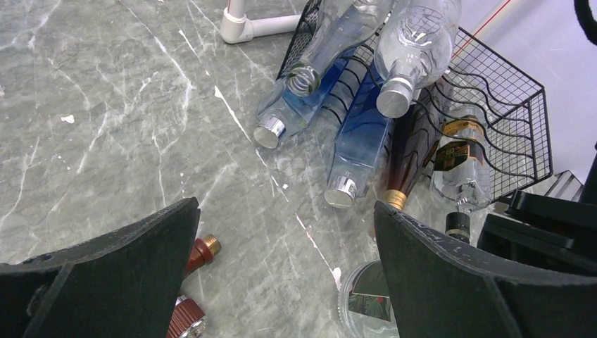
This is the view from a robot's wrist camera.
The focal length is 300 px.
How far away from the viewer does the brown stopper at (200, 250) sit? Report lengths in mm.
303 mm
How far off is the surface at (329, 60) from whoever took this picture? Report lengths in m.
0.311 m
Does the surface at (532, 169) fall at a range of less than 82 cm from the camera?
yes
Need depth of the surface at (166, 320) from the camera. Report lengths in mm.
115 mm
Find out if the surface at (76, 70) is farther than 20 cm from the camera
yes
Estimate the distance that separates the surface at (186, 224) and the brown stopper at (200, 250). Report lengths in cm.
18.3 cm
